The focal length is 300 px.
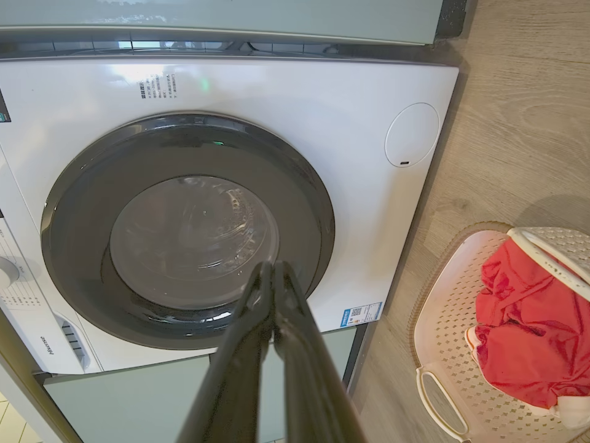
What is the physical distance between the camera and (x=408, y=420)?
2.637 feet

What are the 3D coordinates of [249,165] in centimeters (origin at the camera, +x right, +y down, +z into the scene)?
(-7.1, -8.5, 45.8)

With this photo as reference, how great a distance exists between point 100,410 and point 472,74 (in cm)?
106.8

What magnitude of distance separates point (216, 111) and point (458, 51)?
1.455 feet

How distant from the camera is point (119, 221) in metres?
0.472

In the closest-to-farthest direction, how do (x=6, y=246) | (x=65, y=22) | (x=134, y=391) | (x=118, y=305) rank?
(x=65, y=22) < (x=6, y=246) < (x=118, y=305) < (x=134, y=391)

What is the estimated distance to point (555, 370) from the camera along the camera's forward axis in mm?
385

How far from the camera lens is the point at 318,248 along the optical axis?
0.583 m

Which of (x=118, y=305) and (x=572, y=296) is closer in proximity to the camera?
(x=572, y=296)

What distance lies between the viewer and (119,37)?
376 millimetres

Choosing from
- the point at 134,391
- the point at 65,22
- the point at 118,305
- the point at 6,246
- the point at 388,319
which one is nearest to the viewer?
the point at 65,22

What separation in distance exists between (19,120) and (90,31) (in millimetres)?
152

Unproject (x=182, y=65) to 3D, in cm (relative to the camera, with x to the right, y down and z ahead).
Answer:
(-15.3, -21.1, 39.5)

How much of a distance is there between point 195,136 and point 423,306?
437 mm

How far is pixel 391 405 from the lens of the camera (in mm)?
870

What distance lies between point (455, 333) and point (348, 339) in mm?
378

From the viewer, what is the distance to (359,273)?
2.325 feet

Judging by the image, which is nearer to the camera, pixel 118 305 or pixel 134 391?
pixel 118 305

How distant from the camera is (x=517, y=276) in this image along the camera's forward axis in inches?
16.03

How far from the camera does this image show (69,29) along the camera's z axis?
13.58 inches

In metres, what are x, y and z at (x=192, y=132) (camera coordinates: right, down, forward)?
(-0.139, -0.120, 0.400)

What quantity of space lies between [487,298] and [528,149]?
0.750 feet

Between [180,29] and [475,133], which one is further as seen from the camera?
[475,133]
